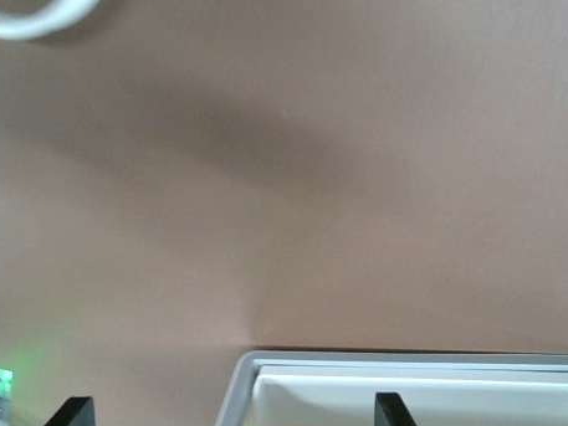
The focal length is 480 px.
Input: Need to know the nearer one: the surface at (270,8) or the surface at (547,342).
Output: surface at (270,8)
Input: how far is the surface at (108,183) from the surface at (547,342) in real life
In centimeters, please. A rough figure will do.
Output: 35
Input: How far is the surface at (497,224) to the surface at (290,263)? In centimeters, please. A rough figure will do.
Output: 15
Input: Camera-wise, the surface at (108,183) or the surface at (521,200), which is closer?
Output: surface at (521,200)
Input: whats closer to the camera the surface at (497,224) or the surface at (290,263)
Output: surface at (497,224)
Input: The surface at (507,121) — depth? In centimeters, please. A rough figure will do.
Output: 29
